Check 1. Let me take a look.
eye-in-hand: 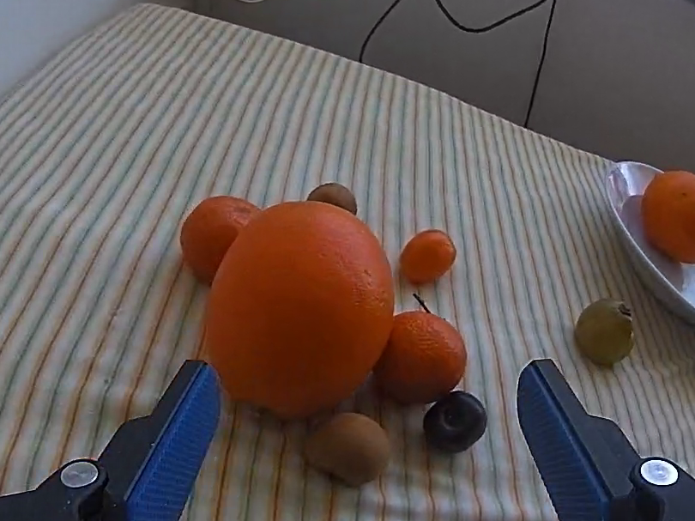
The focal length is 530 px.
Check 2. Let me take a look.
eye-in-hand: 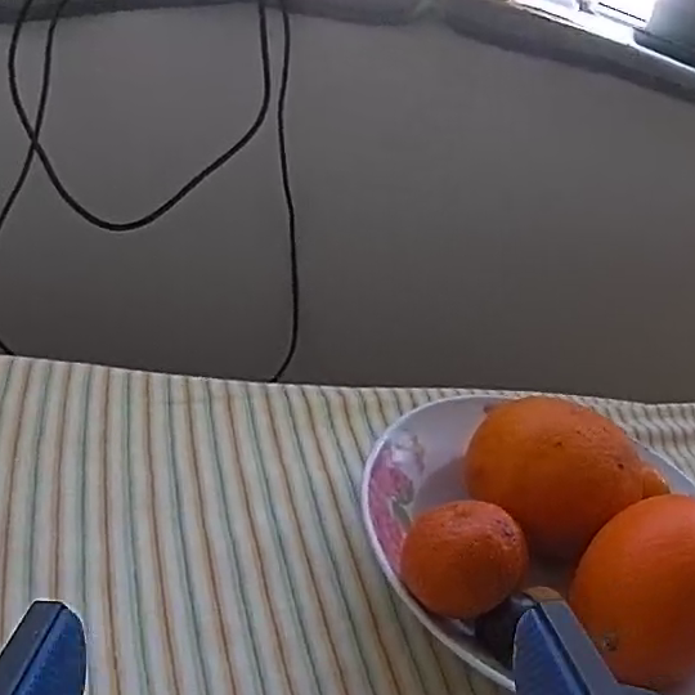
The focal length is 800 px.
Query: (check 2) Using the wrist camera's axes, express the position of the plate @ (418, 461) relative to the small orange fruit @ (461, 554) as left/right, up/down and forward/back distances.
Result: Left: 0.000 m, up: 0.022 m, forward: 0.088 m
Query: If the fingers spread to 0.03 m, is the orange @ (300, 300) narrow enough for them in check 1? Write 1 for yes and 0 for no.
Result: 0
